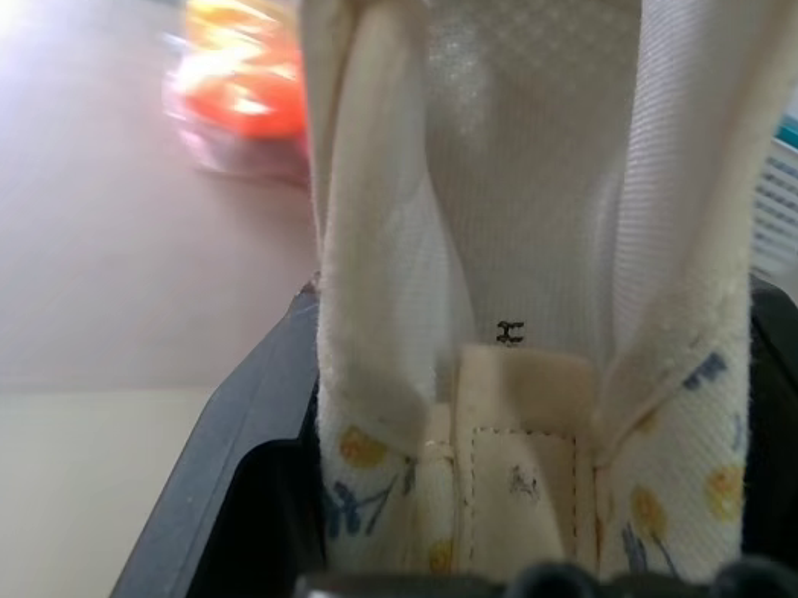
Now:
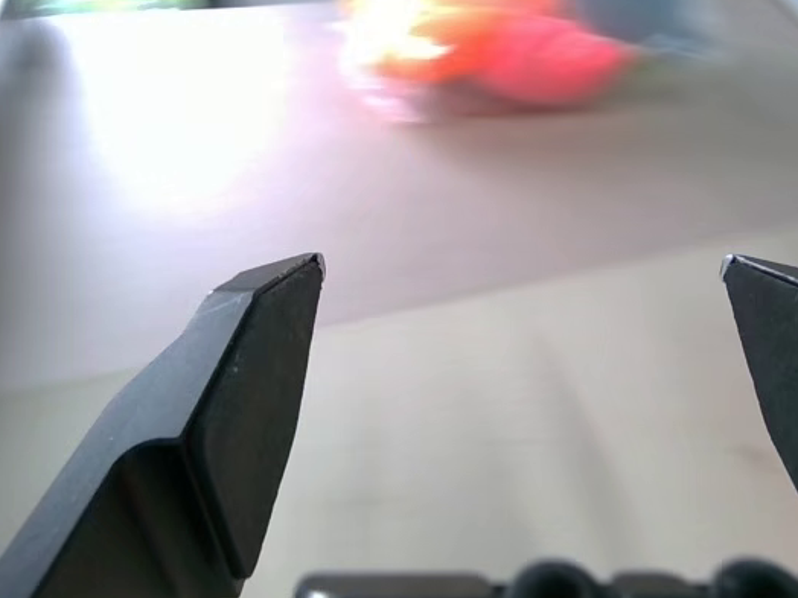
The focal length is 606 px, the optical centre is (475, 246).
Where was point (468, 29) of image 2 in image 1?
[290, 96]
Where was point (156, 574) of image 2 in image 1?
on the gripper
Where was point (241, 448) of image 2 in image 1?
on the gripper
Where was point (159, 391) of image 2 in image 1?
on the gripper
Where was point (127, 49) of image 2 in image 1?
out of view
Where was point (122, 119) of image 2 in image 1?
out of view
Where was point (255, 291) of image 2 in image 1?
on the gripper
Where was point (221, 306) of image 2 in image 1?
on the gripper
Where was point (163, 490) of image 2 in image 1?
on the gripper
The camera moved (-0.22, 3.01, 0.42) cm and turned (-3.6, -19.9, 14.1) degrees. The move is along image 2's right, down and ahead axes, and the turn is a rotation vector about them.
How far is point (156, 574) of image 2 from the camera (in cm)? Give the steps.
Match in image 1: it moves with the camera, so can't triangulate
Estimated depth ≈ 6.0 cm
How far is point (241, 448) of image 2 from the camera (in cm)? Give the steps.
Match in image 1: it moves with the camera, so can't triangulate
Estimated depth ≈ 6.9 cm
